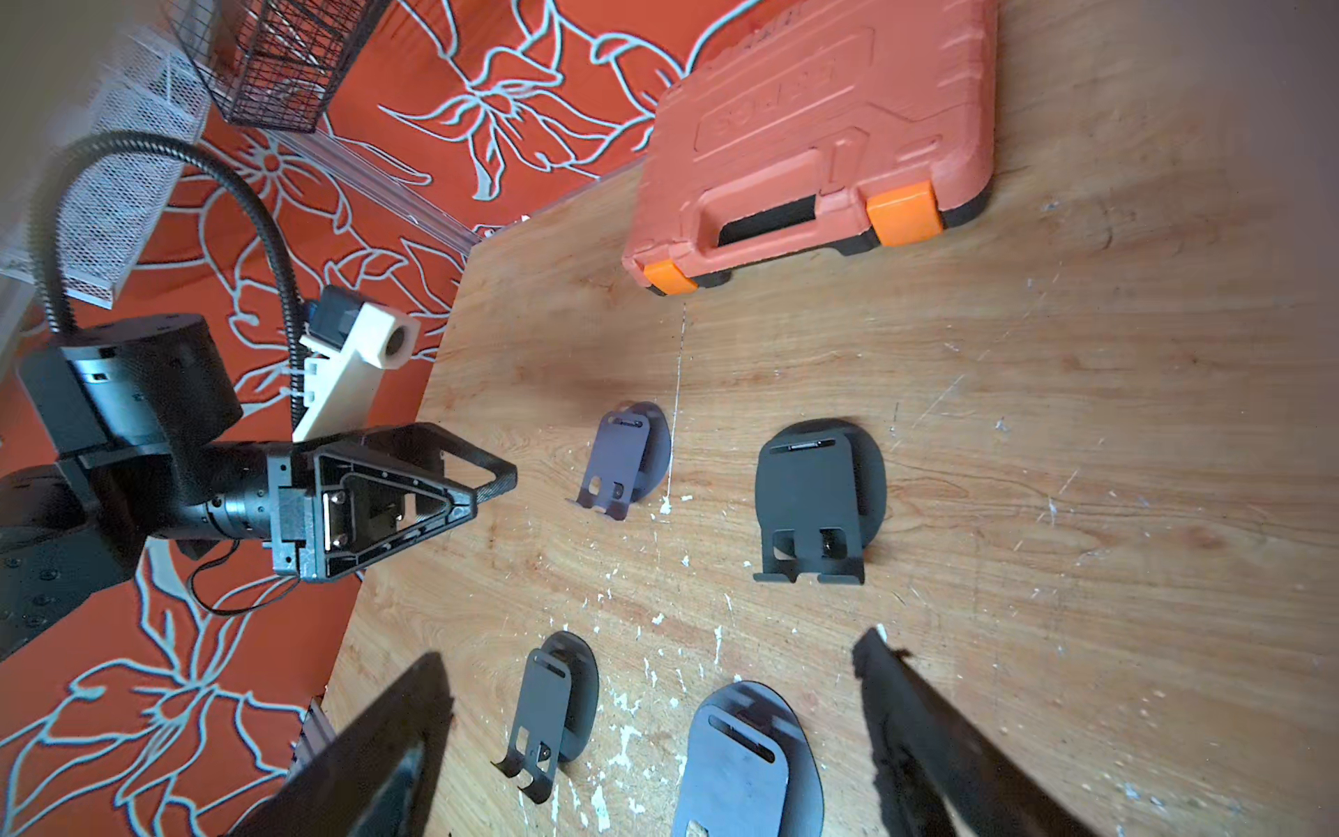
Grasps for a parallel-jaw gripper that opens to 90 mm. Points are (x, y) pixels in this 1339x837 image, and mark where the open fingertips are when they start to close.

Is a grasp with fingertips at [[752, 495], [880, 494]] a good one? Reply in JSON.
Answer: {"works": true}

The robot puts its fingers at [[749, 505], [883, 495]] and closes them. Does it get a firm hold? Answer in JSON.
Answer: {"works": true}

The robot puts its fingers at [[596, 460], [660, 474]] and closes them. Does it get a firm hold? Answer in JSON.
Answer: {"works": true}

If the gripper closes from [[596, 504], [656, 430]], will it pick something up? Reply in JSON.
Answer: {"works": false, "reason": "too_narrow"}

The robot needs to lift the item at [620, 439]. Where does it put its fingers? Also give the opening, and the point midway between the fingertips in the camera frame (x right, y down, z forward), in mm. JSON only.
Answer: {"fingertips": [[623, 527], [655, 416]], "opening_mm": 90, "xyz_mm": [-13, 48, 394]}

